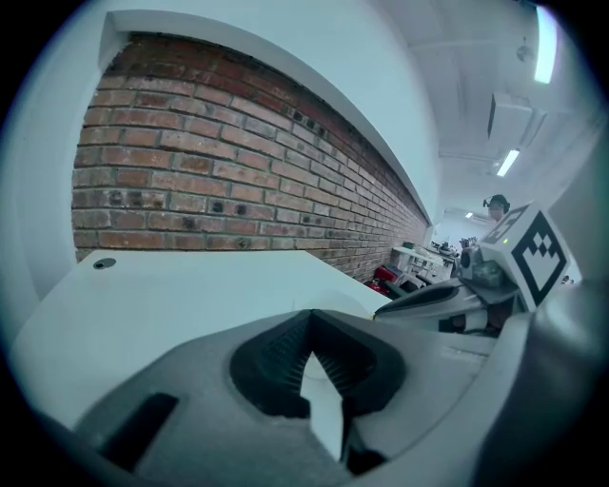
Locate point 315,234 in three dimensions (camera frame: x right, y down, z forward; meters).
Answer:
(0.045, -0.044, 0.711)

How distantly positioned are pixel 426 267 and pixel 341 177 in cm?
170.9

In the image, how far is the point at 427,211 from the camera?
204.4 centimetres

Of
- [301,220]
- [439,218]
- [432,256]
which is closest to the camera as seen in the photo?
[301,220]

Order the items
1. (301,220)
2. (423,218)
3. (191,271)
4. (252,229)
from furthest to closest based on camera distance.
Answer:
(423,218)
(301,220)
(252,229)
(191,271)

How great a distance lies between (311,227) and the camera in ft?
2.240

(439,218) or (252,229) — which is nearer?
(252,229)

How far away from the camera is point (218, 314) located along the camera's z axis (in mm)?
209

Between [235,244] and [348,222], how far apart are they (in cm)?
65.2

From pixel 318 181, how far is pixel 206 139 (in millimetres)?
468

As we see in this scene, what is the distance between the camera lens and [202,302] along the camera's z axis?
22.0cm

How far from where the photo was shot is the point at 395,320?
0.115 meters

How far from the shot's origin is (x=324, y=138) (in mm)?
572

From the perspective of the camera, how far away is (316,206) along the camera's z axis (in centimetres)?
66.3

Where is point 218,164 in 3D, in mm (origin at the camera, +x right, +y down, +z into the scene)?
(-271, -244, 369)

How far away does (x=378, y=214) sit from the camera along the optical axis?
42.87 inches

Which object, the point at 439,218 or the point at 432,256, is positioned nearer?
the point at 432,256

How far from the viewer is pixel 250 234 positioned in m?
0.508

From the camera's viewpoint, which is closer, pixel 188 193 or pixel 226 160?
pixel 188 193

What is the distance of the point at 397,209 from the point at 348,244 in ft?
2.880

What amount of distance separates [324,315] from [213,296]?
9.94 inches

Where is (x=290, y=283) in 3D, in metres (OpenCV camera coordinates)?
(-0.041, 0.107, 0.368)

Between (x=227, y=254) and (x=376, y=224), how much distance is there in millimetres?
1090
